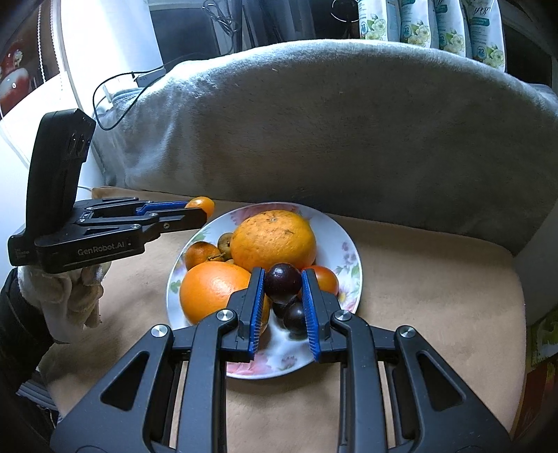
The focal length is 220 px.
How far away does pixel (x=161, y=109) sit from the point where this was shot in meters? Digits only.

0.211

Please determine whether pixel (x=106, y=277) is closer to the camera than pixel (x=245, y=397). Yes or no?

No.

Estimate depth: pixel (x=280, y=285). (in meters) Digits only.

0.113

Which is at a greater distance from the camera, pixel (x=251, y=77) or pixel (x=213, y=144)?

pixel (x=213, y=144)

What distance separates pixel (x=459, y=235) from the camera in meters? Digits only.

0.173

